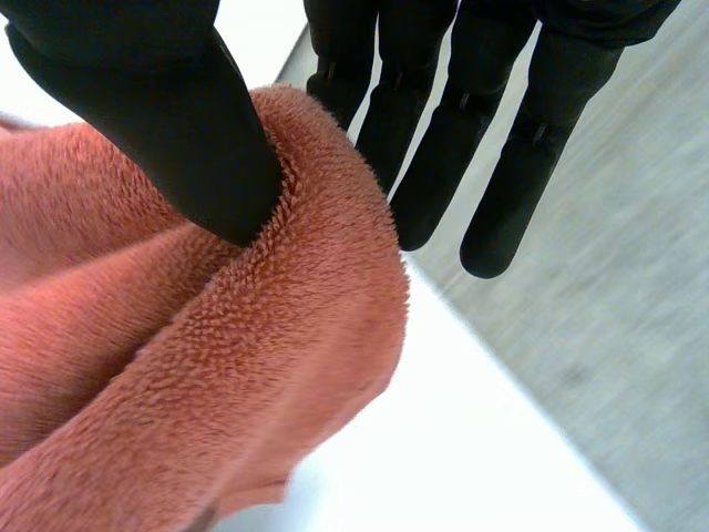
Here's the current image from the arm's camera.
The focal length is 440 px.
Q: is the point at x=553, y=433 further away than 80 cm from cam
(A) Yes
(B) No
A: B
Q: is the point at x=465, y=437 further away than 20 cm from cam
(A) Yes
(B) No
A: A
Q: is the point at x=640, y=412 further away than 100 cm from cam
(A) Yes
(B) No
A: B
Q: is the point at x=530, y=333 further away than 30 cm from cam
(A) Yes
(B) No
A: A
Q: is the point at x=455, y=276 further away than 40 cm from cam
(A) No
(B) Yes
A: B
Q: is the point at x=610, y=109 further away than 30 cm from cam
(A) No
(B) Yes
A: B
